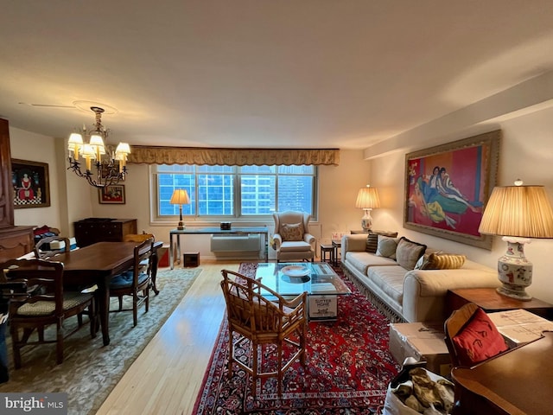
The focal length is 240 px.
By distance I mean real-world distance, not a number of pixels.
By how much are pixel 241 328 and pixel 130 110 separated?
8.31 ft

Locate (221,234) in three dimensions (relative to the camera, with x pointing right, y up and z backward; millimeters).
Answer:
(-1092, -542, -4805)

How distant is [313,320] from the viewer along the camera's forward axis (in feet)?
8.79

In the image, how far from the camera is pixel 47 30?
135 centimetres

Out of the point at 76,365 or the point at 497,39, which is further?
the point at 76,365

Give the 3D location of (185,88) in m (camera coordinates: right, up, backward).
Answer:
(-0.79, 1.04, -2.11)

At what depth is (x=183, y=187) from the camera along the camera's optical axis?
520cm

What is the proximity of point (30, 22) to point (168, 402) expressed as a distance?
2.39 meters

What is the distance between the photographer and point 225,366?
78.0 inches

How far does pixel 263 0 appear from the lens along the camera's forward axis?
3.66 feet

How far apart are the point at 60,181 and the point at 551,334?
6.10 meters

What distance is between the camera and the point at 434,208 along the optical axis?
318 centimetres

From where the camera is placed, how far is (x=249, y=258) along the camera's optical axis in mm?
5070

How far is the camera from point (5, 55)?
1608 millimetres

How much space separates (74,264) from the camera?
90.7 inches

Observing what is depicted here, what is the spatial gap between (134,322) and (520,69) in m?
4.02

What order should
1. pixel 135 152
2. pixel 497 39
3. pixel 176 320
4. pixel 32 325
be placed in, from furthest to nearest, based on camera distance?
pixel 135 152, pixel 176 320, pixel 32 325, pixel 497 39

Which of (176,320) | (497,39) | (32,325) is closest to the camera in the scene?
(497,39)

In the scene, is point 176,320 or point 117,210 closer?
point 176,320

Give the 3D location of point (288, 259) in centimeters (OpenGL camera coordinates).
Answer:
(21, -93, -428)

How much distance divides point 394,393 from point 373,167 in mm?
4453

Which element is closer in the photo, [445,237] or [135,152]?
[445,237]

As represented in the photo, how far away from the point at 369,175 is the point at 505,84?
3.22 metres
